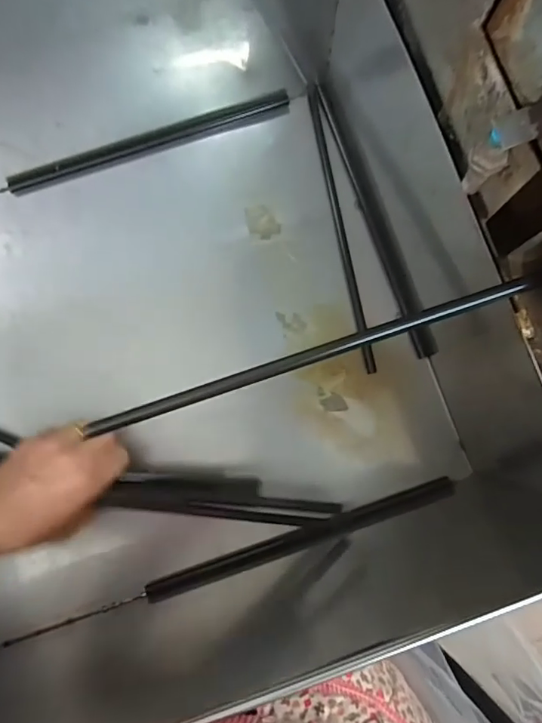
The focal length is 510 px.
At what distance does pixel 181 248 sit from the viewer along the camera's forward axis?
1.739 feet

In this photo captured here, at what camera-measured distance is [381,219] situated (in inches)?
18.63

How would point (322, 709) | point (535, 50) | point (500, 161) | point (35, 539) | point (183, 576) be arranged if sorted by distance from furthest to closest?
point (183, 576) → point (35, 539) → point (322, 709) → point (500, 161) → point (535, 50)

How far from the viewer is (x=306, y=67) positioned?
19.60 inches

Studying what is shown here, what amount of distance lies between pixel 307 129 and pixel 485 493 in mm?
382

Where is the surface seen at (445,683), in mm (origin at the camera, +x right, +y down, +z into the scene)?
(166, 306, 481)

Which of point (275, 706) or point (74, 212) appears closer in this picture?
point (275, 706)

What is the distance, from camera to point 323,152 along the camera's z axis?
49.2cm

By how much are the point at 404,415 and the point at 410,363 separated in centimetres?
4.8

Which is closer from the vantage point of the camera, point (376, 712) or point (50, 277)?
point (376, 712)

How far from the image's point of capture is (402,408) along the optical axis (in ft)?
1.53

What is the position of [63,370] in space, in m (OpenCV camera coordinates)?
(-0.200, 0.009, 0.489)

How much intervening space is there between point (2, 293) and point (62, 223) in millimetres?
87

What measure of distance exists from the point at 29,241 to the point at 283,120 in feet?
0.90

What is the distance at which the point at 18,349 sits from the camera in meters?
0.47

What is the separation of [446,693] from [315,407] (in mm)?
296

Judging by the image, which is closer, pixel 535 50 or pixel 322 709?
pixel 535 50

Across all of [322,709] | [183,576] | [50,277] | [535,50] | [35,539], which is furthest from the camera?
[50,277]

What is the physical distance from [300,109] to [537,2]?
0.30 meters

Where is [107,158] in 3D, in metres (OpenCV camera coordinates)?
(-0.158, -0.196, 0.489)

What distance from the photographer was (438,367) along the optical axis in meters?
0.47

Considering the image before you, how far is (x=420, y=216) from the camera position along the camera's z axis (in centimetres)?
50.0

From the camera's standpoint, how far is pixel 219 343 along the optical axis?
21.73 inches
